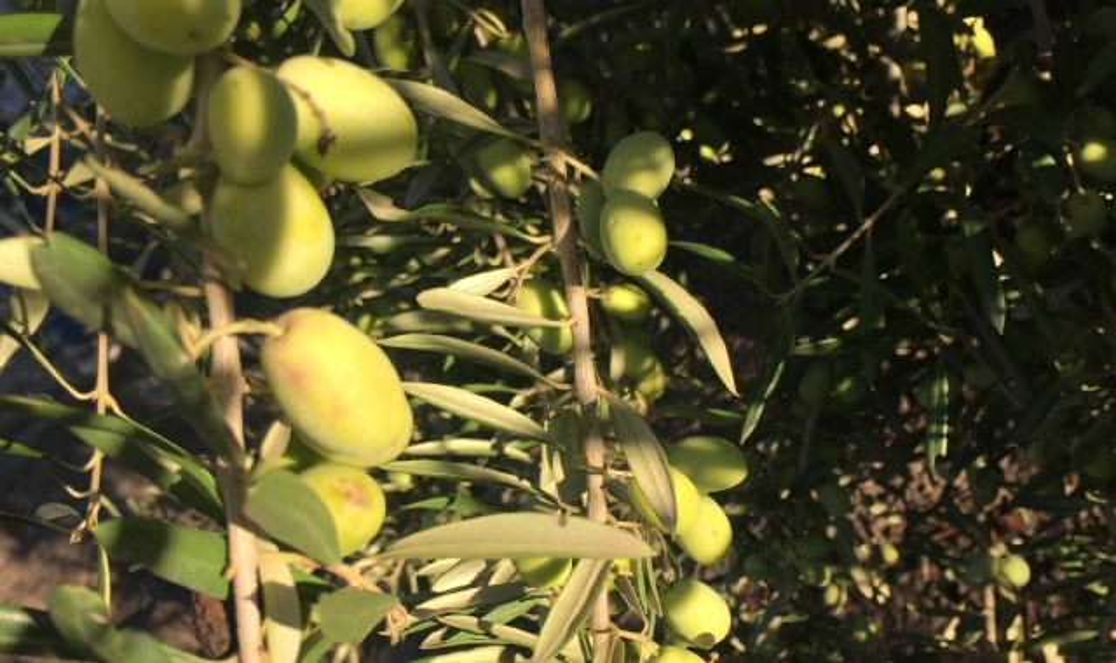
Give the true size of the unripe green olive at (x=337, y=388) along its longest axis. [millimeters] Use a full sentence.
At full length, the unripe green olive at (x=337, y=388) measures close to 29 mm.
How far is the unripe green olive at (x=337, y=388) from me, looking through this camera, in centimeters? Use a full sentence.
The estimated depth of the unripe green olive at (x=337, y=388) from the camera is 21.0 cm.
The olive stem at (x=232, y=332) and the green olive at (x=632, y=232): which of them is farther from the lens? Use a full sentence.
Of the olive stem at (x=232, y=332) and the green olive at (x=632, y=232), the camera is farther from the green olive.
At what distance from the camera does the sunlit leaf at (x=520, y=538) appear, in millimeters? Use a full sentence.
The camera is separated from the sunlit leaf at (x=520, y=538) by 228 mm.
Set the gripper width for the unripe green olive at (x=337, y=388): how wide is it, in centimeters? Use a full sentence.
The physical width of the unripe green olive at (x=337, y=388) comes out to 1.9 cm.
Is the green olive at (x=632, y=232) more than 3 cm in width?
no
